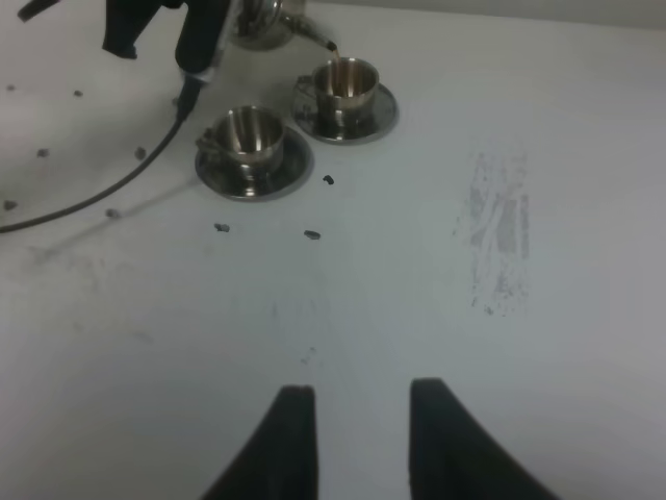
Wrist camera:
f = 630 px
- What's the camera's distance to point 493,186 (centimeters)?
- 51.5 centimeters
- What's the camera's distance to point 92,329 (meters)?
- 0.428 meters
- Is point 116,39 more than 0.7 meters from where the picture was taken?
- nope
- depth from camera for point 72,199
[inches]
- 20.0 inches
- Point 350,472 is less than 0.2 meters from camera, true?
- nope
